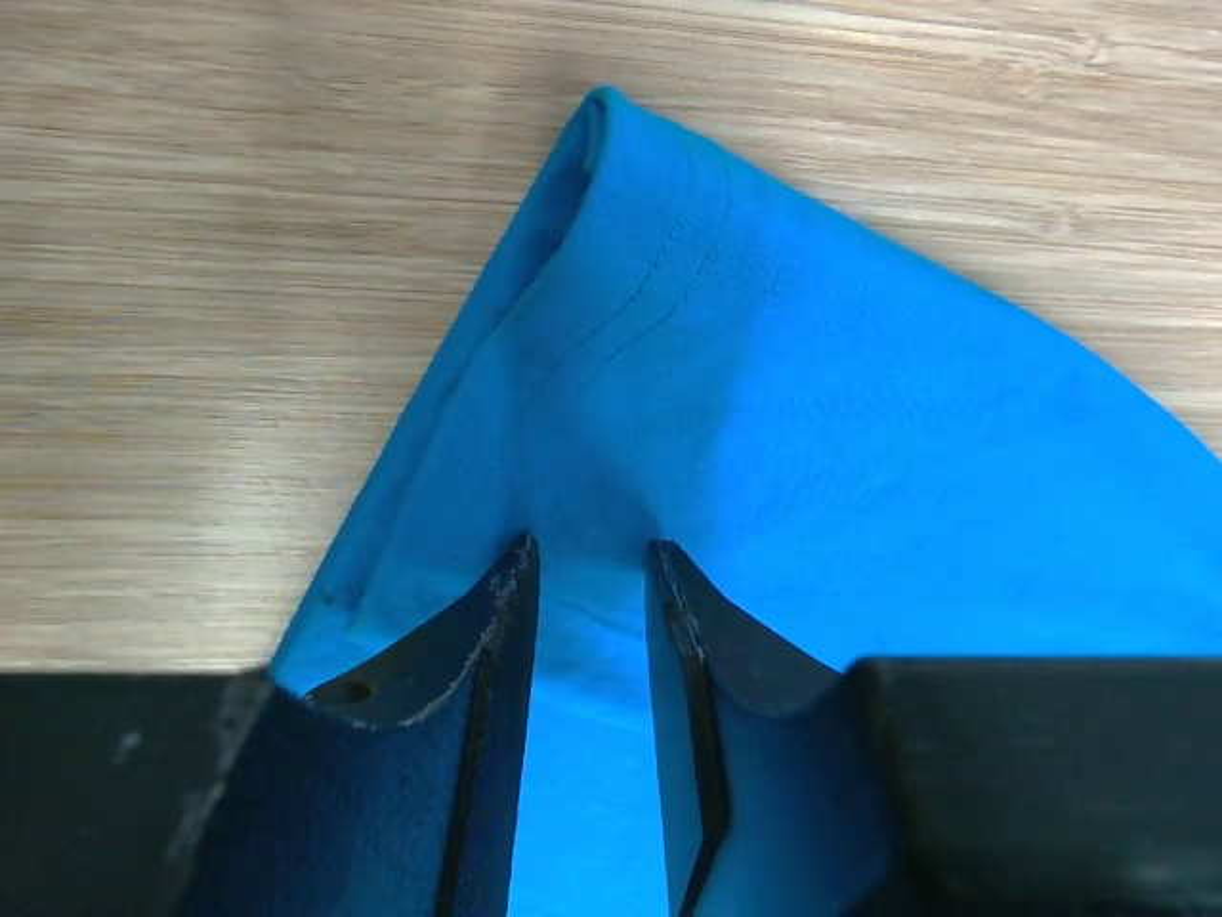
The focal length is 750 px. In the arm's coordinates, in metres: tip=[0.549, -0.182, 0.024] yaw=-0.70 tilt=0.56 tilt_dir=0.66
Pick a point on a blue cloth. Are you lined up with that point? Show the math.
Blue cloth: pixel (694, 358)
Going straight down, the gripper lands at: (594, 548)
Offset right in the image ≈ 0.018 m
Offset up in the image ≈ 0.039 m
Image right, in the arm's axes = (cos(yaw), sin(yaw)) = (cos(-0.70), sin(-0.70)) = (0.765, -0.644)
Image up, in the arm's axes = (-sin(yaw), cos(yaw)) = (0.644, 0.765)
Move = offset right × image right + offset up × image up = 0.018 × (0.765, -0.644) + 0.039 × (0.644, 0.765) = (0.039, 0.018) m
Goal = tip + move = (0.549, -0.182) + (0.039, 0.018) = (0.588, -0.164) m
Distance to move = √(0.039² + 0.018²) = 0.043 m
Lined up (within 0.02 m)? 0.043 ≥ 0.02, so no
